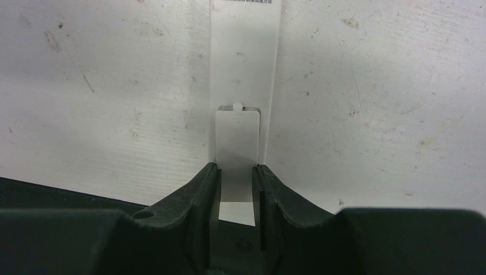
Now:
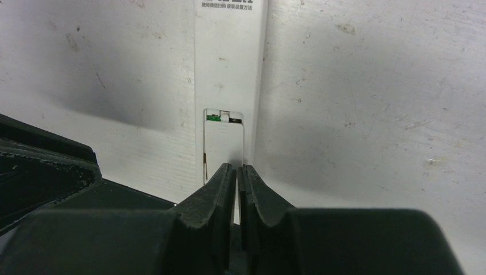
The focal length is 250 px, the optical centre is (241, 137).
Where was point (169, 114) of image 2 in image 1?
[172, 116]
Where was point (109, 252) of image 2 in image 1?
on the gripper
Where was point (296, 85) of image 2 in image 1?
[304, 79]
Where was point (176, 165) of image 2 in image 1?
[178, 170]
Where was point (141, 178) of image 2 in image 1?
[137, 189]
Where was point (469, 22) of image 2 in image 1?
[452, 16]
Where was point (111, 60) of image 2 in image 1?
[102, 60]
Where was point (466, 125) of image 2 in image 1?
[450, 107]
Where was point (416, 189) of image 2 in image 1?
[410, 168]
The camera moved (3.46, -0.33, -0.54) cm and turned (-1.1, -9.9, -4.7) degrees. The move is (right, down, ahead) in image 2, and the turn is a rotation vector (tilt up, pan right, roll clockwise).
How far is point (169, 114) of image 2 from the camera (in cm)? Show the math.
Same point in image 1: (172, 116)
Lens distortion: small
Without the rotation = (172, 116) rotated by (1.1, 9.9, 4.7) degrees = (219, 108)
Parallax in x = 219 - 169 = 50 px
Pixels from centre = 219 - 241 = -22 px
Depth = (focal length · move right - pixels from centre · move ahead) / parallax = (250 · 3.46 - (-22) · (-0.54)) / 50 = (865 - 11.88) / 50 = 853.12 / 50 = 17.1 cm
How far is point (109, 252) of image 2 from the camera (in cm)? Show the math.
Same point in image 1: it moves with the camera, so can't triangulate
Estimated depth ≈ 3.0 cm
